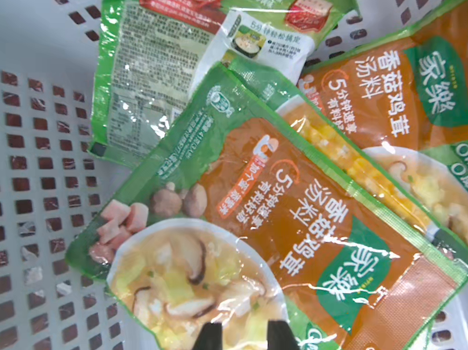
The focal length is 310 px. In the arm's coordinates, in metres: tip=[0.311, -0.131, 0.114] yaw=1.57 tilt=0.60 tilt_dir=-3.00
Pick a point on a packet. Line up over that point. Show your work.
Packet: pixel (239, 234)
Going straight down, the gripper lands at: (255, 284)
Offset right in the picture ≈ -0.008 m
Offset up in the picture ≈ 0.022 m
Picture right, in the arm's axes = (cos(yaw), sin(yaw)) = (cos(1.57), sin(1.57)) = (0.001, 1.000)
Picture up, in the arm's axes = (-sin(yaw), cos(yaw)) = (-1.000, 0.001)
Move = offset right × picture right + offset up × picture up = -0.008 × (0.001, 1.000) + 0.022 × (-1.000, 0.001) = (-0.022, -0.008) m
Target = tip + move = (0.311, -0.131) + (-0.022, -0.008) = (0.289, -0.139) m
Length of the move = √((-0.022)² + (-0.008)²) = 0.023 m
Lined up already (within 0.02 m)? 0.023 ≥ 0.02, so no
